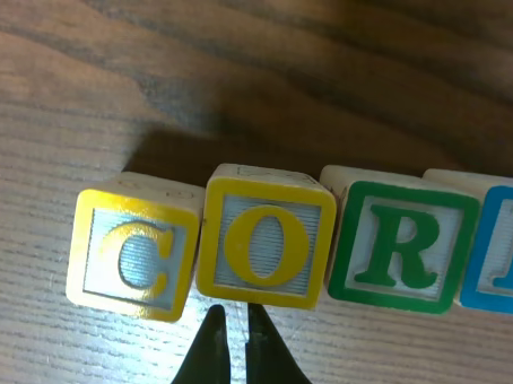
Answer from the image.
**Quick check: width of the green block?
A) 0.8 centimetres B) 3.0 centimetres C) 0.4 centimetres D) 1.5 centimetres**
B

**What distance separates the green block from the camera?
A) 8.3 centimetres B) 14.6 centimetres**
A

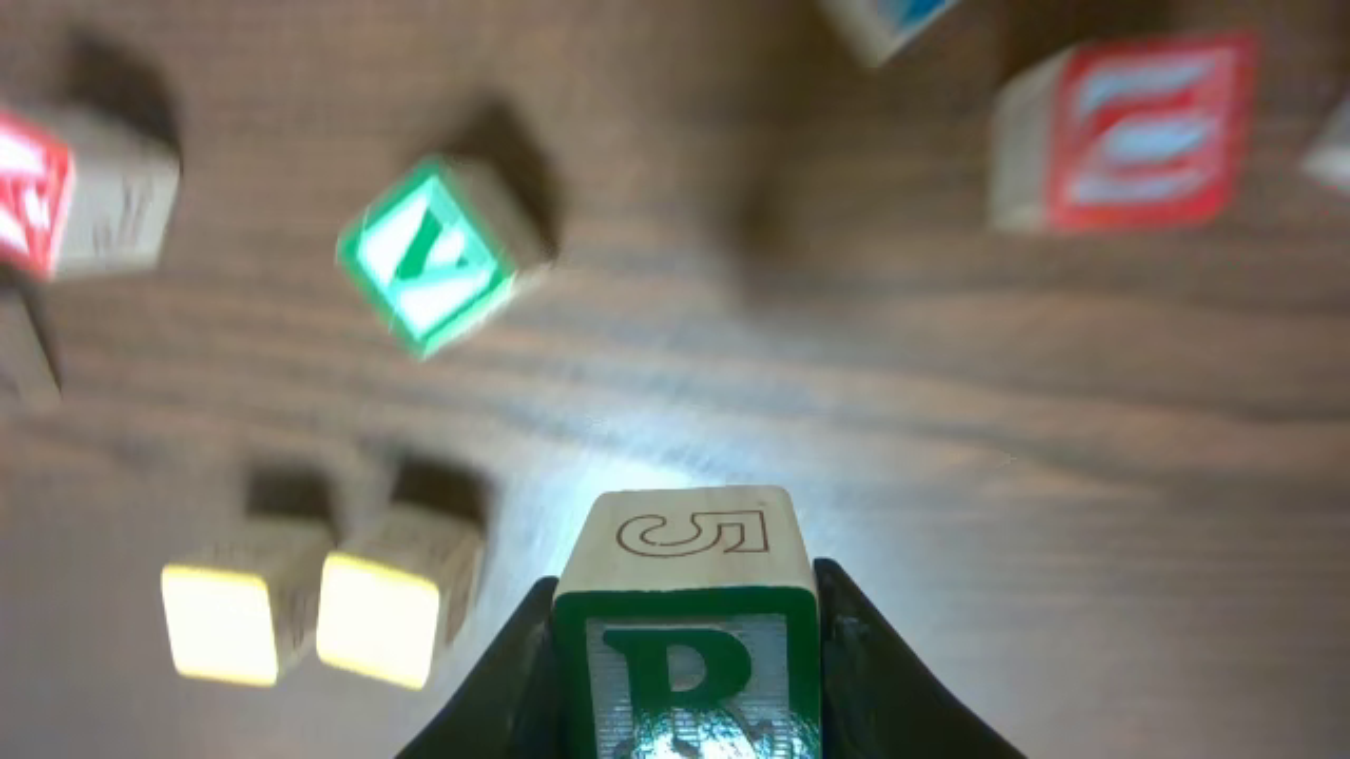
**What distance separates the green block at (x=444, y=254) from the camera?
A) 14.2 centimetres B) 6.1 centimetres C) 9.3 centimetres**
A

